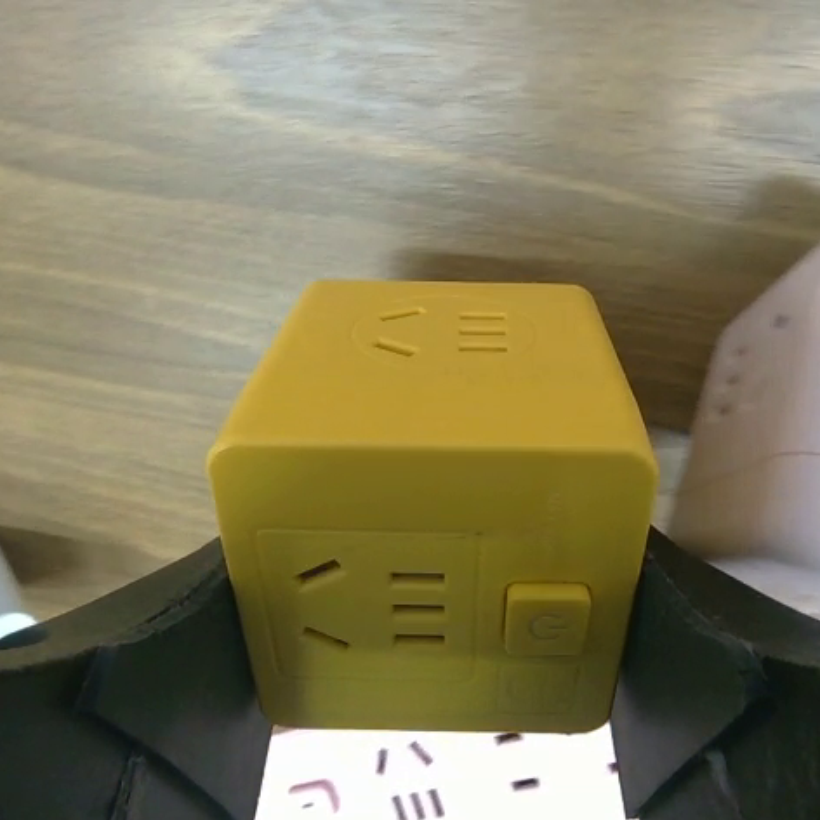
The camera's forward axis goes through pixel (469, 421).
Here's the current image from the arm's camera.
- How far is the yellow cube socket from the fingertips along the camera's axes (x forward, y right, z up)? Express x, y, z in centimeters as the signed offset from the fingertips to it.
= [-6.2, 0.0, 1.3]
